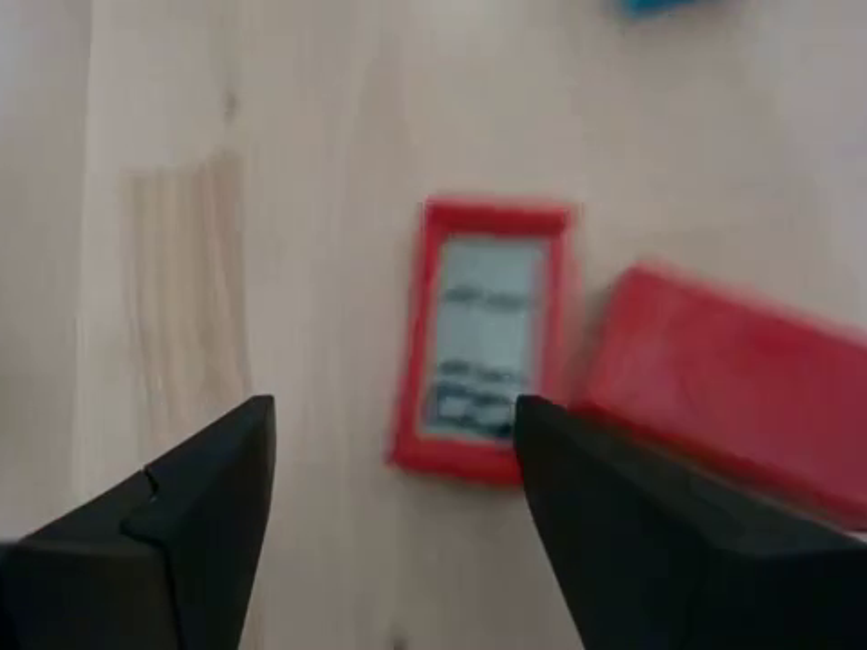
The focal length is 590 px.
Q: Shift needed to aim at the red box at 484,318, excluding any forward motion?
A: Right by 0.020 m, up by 0.011 m.
